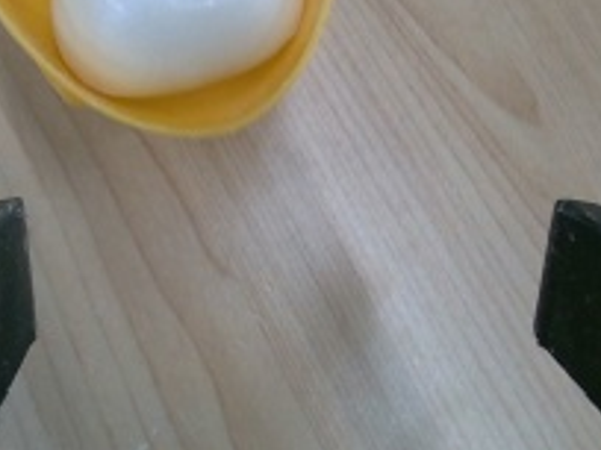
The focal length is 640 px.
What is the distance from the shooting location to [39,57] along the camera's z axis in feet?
0.393

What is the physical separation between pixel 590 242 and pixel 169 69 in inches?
3.08

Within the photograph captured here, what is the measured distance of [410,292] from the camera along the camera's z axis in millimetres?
172

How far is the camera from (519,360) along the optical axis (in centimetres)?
17.3

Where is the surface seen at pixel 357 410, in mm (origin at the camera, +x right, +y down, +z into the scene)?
(14, 47, 167)

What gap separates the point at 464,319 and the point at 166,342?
7.7 centimetres

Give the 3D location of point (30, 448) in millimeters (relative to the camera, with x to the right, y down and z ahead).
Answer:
(-67, 56, 156)

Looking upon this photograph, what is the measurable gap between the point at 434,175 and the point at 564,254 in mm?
82

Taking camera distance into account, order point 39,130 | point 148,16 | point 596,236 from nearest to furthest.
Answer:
point 596,236, point 148,16, point 39,130

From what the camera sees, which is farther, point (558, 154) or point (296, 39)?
point (558, 154)

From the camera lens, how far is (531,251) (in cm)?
17.6

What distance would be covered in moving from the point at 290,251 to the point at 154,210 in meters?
0.037

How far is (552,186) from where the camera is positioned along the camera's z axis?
0.587 feet

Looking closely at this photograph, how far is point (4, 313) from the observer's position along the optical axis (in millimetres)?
85

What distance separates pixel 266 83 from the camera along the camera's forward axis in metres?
0.129

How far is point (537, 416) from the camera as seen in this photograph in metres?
0.173

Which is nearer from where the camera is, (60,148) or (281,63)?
(281,63)

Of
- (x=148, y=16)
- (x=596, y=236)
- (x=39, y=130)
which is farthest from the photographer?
(x=39, y=130)

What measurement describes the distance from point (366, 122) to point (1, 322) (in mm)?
115

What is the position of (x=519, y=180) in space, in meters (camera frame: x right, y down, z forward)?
(0.058, -0.012, 0.178)

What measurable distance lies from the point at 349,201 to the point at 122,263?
6.2 centimetres

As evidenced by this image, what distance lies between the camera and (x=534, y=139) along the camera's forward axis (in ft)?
0.588
